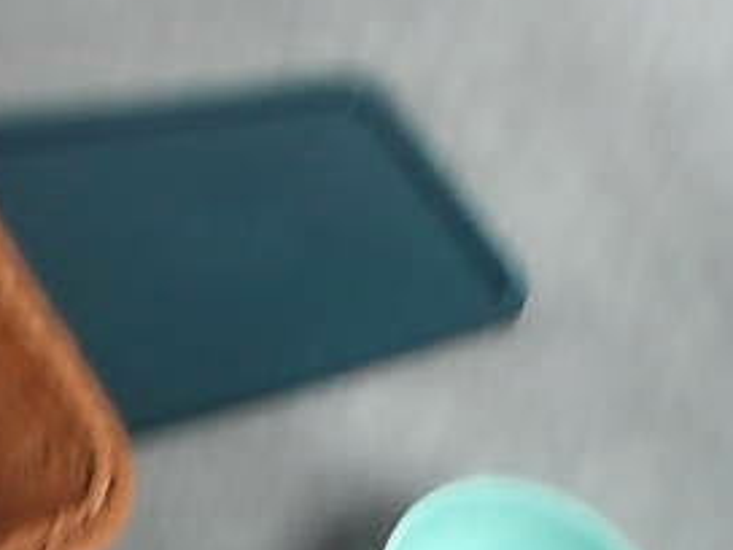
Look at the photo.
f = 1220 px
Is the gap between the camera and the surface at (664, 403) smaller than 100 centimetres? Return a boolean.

true

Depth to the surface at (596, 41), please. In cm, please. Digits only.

78.4

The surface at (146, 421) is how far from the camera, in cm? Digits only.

45.5

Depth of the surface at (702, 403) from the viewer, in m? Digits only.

0.604

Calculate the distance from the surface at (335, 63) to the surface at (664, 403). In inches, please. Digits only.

9.6

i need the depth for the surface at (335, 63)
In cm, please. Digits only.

65.6

